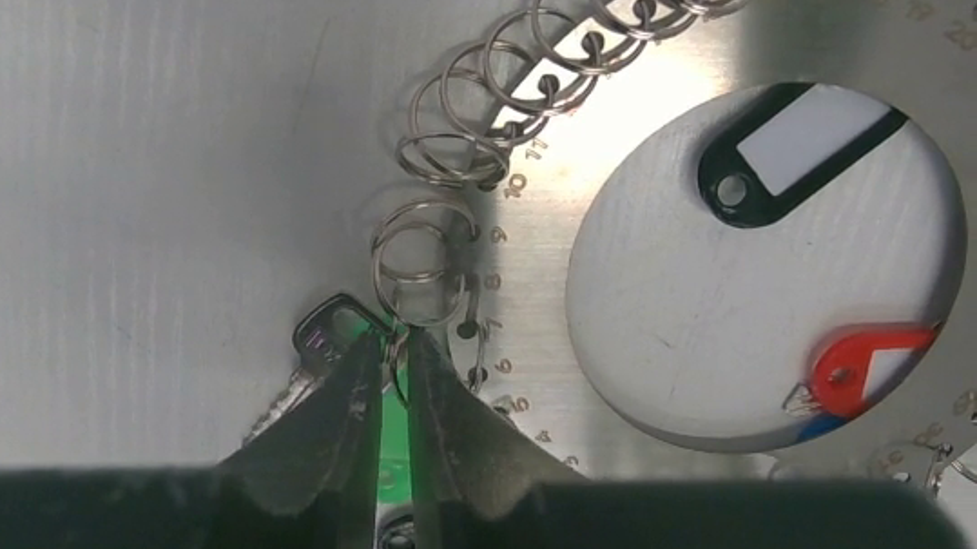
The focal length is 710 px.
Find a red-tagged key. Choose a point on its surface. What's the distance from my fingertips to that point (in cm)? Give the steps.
Where the fingertips would meet: pixel (392, 346), depth ≈ 14.9 cm
Red-tagged key: pixel (841, 366), depth ≈ 16.2 cm
Ahead = object depth − fingertip depth = 16.2 − 14.9 = 1.3 cm
Right of the fingertips ≈ 10.4 cm
Down from the fingertips ≈ 0.6 cm
Total distance = √(ahead² + right² + down²) = √(1.3² + 10.4² + 0.6²) = 10.5 cm
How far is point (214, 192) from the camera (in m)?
0.148
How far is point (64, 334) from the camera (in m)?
0.158
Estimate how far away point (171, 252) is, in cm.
15.2
